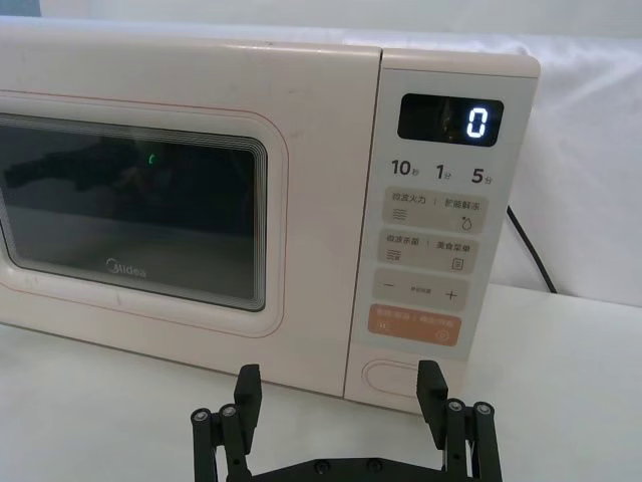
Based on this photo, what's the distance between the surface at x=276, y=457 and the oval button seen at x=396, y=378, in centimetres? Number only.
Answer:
9.8
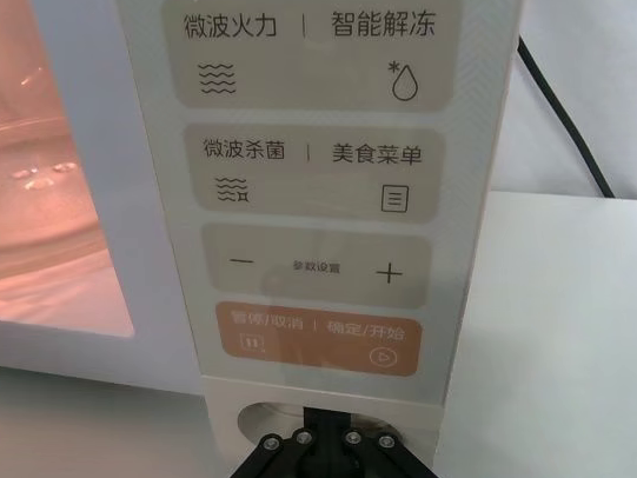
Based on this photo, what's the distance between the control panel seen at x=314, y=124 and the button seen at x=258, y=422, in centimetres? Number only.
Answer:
12.0
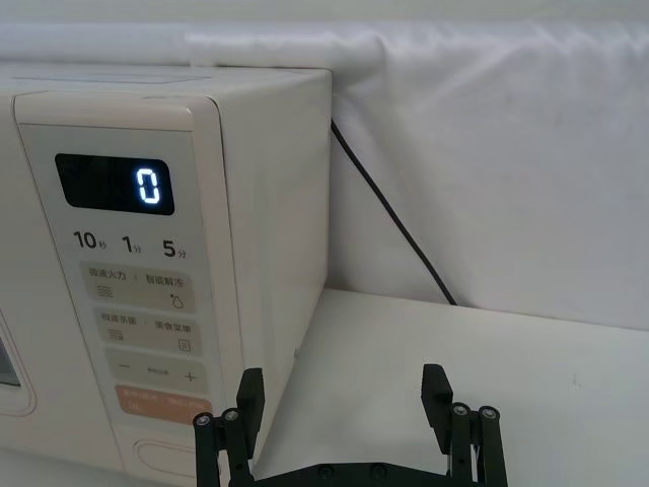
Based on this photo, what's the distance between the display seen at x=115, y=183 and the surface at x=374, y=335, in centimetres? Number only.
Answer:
32.3
